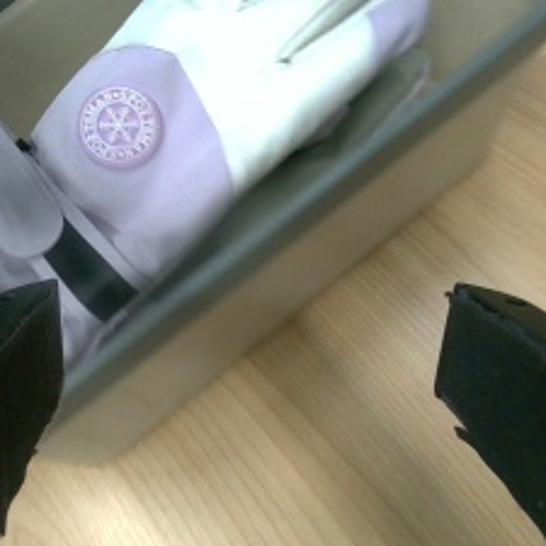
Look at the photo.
Give your best guess for how wide the round snowflake badge is. Give it in centimeters. Roughly is fine. 3 cm.
